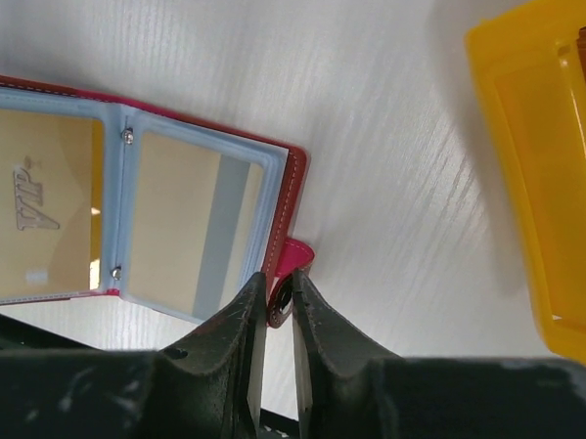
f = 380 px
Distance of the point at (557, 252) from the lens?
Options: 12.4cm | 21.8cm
12.4cm
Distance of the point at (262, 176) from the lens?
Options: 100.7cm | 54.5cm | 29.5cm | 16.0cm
16.0cm
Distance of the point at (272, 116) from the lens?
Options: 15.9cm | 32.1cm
15.9cm
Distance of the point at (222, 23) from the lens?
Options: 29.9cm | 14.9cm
14.9cm
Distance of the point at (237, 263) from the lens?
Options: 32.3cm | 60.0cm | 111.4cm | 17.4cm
17.4cm
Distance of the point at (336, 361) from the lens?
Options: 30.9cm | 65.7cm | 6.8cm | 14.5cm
6.8cm
